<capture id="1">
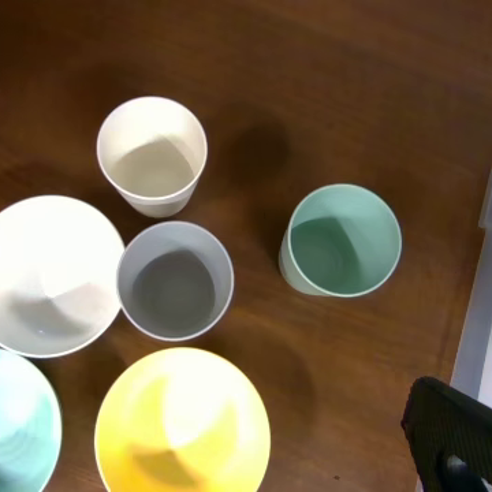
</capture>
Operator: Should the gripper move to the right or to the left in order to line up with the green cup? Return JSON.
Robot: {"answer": "right"}
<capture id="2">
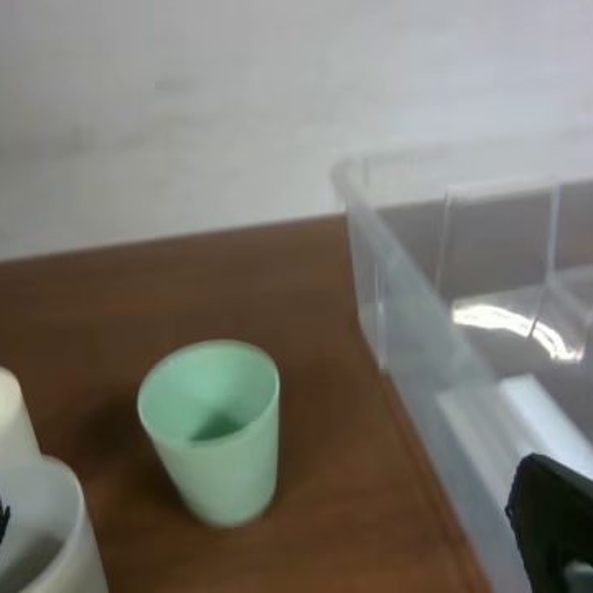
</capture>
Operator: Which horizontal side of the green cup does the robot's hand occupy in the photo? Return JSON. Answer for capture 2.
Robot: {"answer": "right"}
